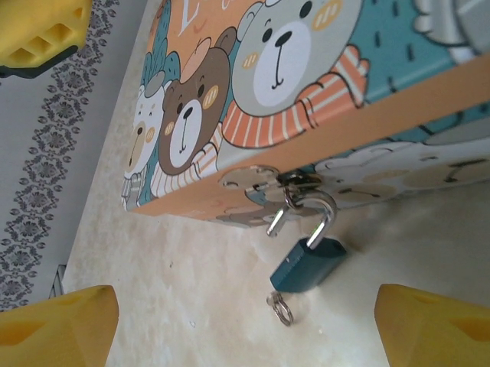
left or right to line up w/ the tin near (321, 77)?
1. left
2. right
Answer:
2. right
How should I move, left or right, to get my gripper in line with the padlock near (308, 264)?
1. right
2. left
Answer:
1. right
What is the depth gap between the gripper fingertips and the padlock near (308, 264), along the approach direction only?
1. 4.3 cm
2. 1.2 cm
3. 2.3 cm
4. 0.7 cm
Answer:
3. 2.3 cm
